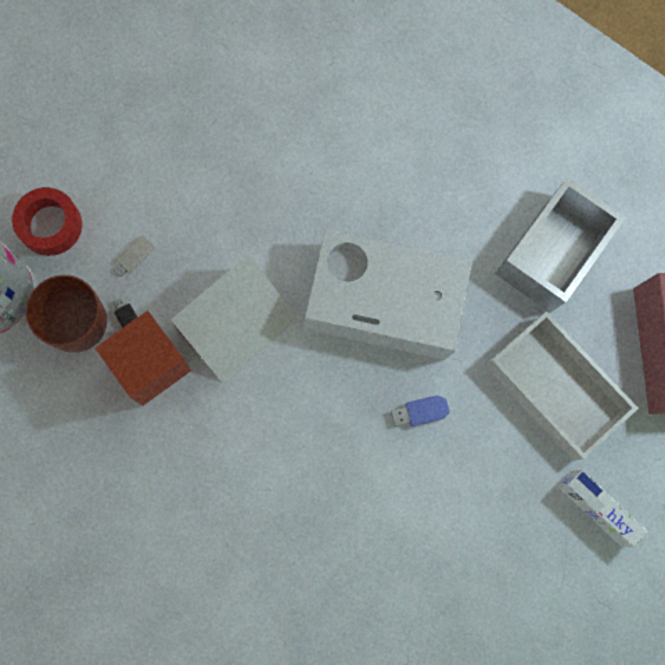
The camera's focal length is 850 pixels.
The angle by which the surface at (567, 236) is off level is 0°.
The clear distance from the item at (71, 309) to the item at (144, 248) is 2.4 centimeters.
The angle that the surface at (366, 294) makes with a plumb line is 90°.
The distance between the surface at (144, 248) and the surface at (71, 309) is 7.4 centimeters.
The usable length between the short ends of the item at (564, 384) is 9.1 centimeters.
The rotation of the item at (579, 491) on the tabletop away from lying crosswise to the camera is 44°.
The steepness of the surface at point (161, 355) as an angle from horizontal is 0°.
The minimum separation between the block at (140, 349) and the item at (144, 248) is 4.8 centimeters.
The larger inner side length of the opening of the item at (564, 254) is 7.2 centimeters.
